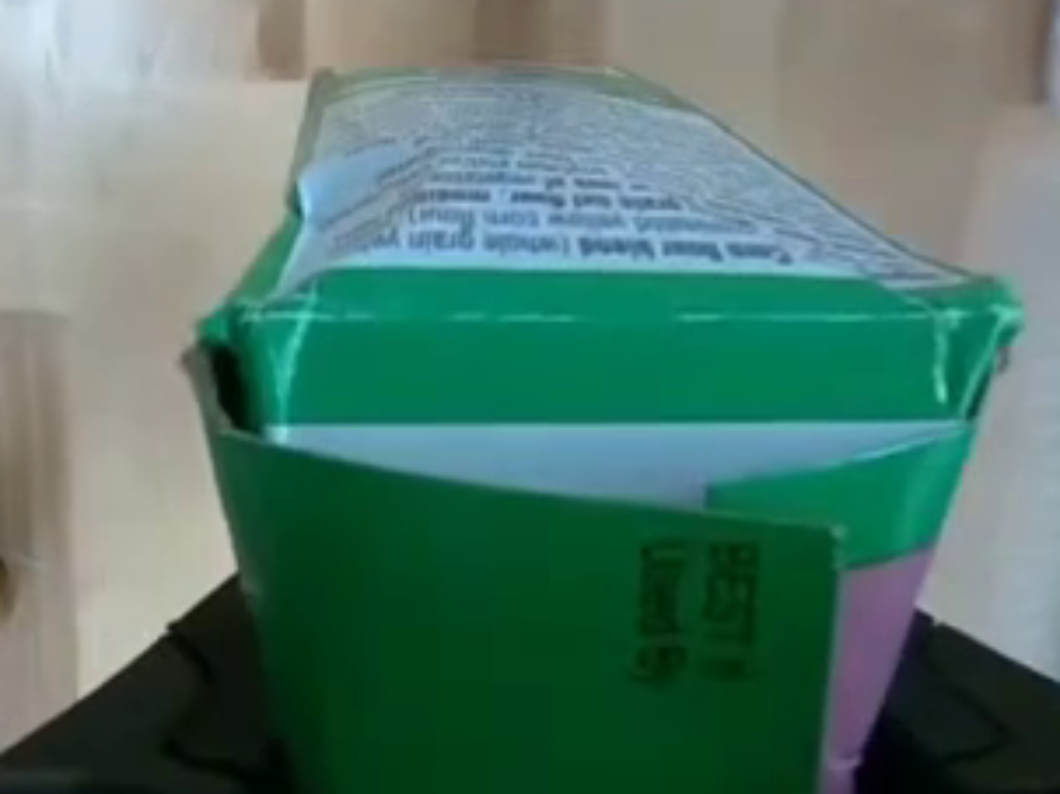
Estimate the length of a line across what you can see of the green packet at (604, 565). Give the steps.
Real span ≈ 3.2 cm
Opposite edges: (209, 440), (832, 638)
Span in the image = √((832 - 209)² + (638 - 440)²) = 654 px
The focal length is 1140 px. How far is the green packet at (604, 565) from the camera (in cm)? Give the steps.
Distance = focal length · real span / span in the image = 1140 · 3.2 / 654 = 5.6 cm
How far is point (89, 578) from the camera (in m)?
0.226
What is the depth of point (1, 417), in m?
0.216
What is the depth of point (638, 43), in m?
0.210
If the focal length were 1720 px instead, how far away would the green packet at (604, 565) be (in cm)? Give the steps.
Distance = focal length · real span / span in the image = 1720 · 3.2 / 654 = 8.4 cm
